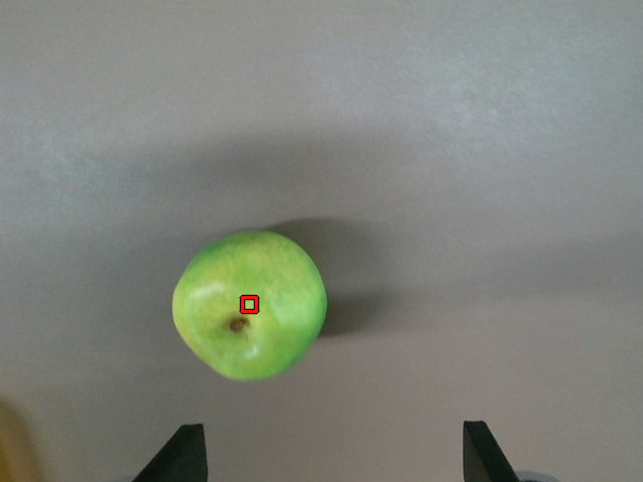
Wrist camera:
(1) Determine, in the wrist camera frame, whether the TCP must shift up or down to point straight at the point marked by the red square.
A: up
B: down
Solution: A
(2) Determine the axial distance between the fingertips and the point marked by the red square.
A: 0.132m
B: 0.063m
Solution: B
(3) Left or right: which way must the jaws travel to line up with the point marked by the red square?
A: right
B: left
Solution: B
